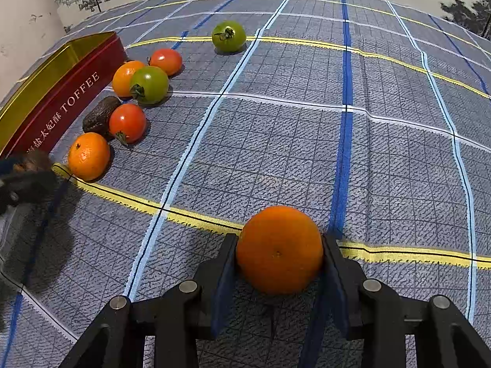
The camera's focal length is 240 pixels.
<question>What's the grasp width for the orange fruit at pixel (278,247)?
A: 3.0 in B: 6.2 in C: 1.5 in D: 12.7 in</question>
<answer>C: 1.5 in</answer>
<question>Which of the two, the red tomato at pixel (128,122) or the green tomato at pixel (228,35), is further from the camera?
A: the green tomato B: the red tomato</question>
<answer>A: the green tomato</answer>
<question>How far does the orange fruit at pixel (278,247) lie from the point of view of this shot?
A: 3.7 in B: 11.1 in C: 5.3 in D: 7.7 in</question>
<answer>A: 3.7 in</answer>
